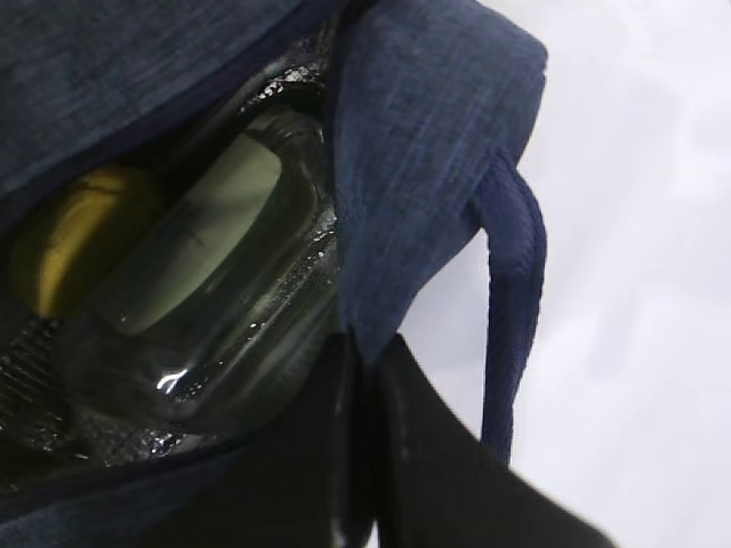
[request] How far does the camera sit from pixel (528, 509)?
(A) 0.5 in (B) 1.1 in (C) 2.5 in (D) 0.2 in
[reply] C
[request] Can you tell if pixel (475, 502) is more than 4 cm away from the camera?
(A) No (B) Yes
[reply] B
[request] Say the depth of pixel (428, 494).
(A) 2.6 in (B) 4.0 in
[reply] A
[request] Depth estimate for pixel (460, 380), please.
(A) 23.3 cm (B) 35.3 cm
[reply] B
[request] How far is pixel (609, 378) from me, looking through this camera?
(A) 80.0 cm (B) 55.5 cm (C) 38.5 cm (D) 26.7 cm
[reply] C
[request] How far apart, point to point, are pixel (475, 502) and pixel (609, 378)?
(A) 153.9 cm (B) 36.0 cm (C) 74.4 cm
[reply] B
